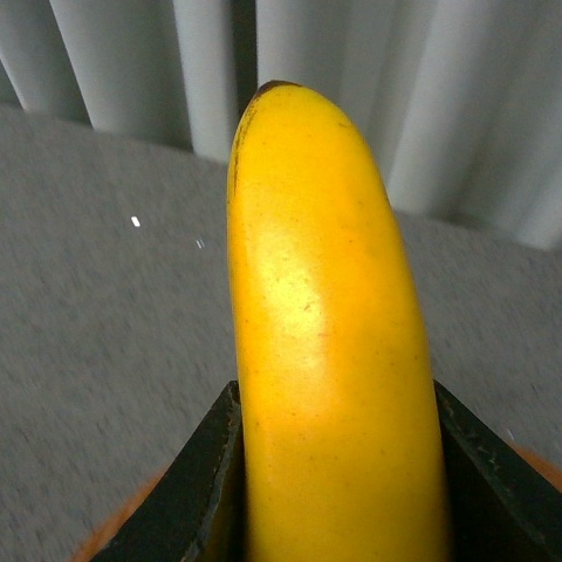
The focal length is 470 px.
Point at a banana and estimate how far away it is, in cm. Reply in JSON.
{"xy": [345, 482], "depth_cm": 6.8}
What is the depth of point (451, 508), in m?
0.078
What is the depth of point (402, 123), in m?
0.352
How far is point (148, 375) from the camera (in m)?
0.288
